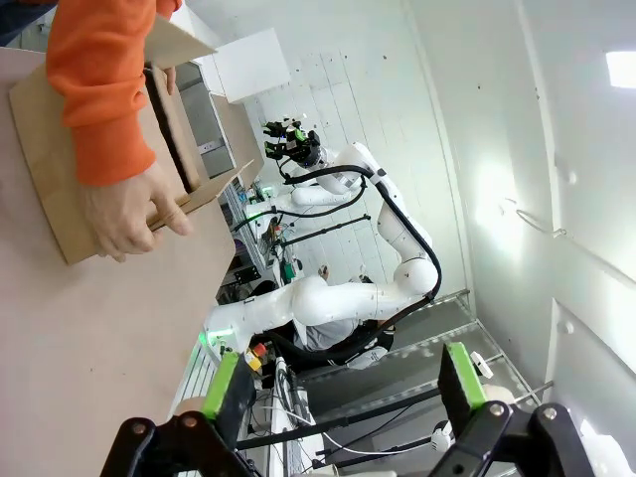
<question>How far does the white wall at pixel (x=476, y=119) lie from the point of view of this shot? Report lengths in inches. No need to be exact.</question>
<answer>110</answer>
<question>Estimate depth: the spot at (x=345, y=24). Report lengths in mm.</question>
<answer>2948</answer>
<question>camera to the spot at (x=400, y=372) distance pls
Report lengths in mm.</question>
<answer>3421</answer>
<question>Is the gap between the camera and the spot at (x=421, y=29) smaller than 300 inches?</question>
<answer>Yes</answer>
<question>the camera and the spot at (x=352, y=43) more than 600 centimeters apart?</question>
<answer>No</answer>
